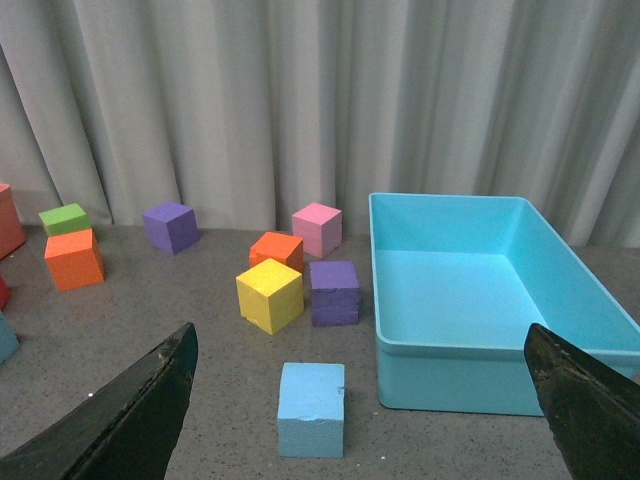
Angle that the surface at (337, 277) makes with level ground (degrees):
0
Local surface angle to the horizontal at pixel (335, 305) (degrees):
90
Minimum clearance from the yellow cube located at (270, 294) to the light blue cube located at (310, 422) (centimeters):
10.0
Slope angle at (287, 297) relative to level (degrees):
89
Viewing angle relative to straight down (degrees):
60
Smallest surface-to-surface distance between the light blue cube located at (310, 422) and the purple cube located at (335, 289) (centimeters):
11.0
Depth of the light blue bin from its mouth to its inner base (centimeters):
9.5
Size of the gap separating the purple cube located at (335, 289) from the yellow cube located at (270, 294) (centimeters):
1.1
